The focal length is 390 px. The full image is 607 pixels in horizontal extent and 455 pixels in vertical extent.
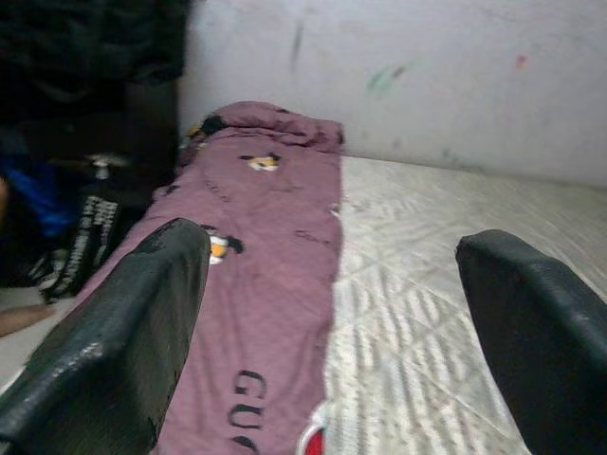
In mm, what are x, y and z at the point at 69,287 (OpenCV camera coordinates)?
(-648, 177, 1068)

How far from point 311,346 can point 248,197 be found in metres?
0.468

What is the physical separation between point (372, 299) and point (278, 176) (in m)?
0.484

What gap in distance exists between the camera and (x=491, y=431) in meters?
0.490

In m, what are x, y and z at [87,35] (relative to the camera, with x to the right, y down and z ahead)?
(-0.479, -0.420, 0.857)

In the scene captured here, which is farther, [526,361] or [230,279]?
[230,279]

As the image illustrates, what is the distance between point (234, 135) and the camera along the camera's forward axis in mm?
1235

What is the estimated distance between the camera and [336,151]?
1243 mm

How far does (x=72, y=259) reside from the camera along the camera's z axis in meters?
1.048

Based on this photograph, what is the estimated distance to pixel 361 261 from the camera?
79.6cm

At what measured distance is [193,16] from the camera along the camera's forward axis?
118.6cm

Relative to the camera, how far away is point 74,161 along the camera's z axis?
1.043 meters

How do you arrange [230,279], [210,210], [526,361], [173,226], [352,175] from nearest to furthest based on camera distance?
1. [526,361]
2. [173,226]
3. [230,279]
4. [210,210]
5. [352,175]

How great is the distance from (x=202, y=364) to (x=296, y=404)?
0.431ft

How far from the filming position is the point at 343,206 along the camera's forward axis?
1008 mm

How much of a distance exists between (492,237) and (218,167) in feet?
3.284

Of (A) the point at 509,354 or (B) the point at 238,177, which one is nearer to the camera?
(A) the point at 509,354

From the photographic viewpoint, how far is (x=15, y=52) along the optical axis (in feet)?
2.856

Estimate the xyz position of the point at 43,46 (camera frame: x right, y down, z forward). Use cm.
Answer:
(-58.3, -39.8, 86.5)

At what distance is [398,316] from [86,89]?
0.864 meters

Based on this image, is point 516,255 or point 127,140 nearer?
point 516,255

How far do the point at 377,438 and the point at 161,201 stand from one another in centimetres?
66.1

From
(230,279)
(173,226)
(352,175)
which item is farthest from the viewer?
(352,175)
